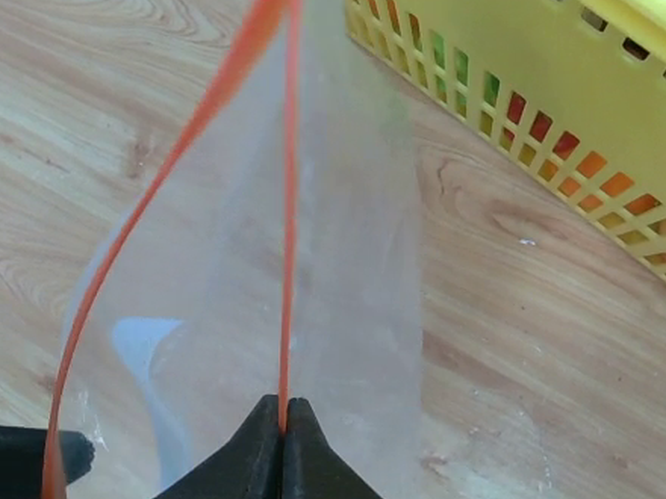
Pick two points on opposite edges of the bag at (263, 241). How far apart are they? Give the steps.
Physical size ≈ 21.2 cm
Endpoints: (106, 241), (417, 241)
Apparent size = 417 - 106 = 311 px
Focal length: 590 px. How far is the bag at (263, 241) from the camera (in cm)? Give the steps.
Distance = focal length · physical size / apparent size = 590 · 21.2 / 311 = 40.2 cm
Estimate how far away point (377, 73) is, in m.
0.38
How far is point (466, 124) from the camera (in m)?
0.36
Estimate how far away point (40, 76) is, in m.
0.42
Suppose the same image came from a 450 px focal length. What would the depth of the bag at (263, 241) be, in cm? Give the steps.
Distance = focal length · physical size / apparent size = 450 · 21.2 / 311 = 30.7 cm
